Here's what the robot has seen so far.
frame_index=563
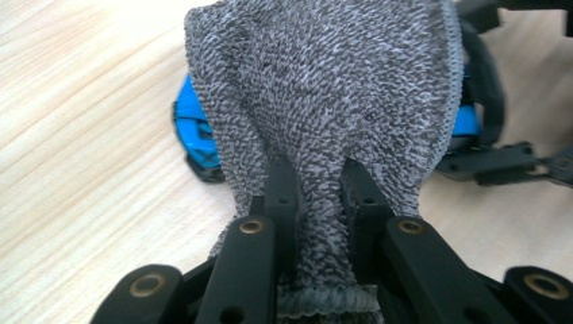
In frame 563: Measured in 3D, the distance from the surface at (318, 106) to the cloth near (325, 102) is 0.003 m.
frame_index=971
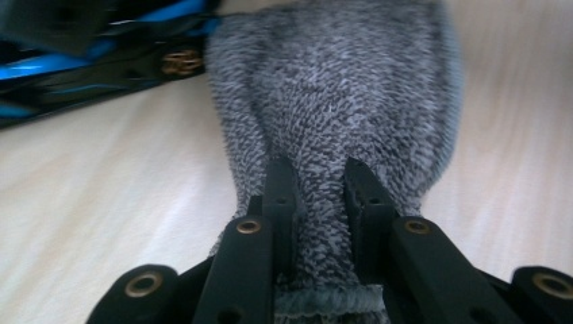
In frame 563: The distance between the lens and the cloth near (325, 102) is 0.102 m.
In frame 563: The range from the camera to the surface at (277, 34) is 0.117 m.
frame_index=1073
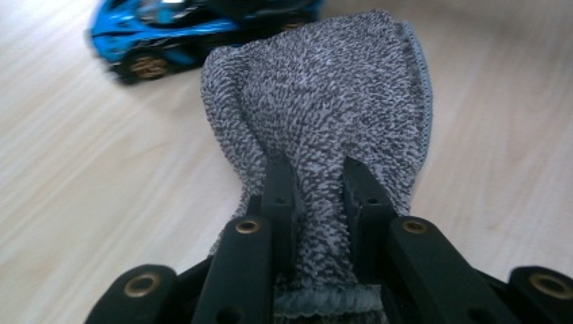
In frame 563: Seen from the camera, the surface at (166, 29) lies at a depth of 0.173 m.
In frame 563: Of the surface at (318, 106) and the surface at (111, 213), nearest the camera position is the surface at (318, 106).
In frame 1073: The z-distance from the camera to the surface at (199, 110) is 0.174 m.
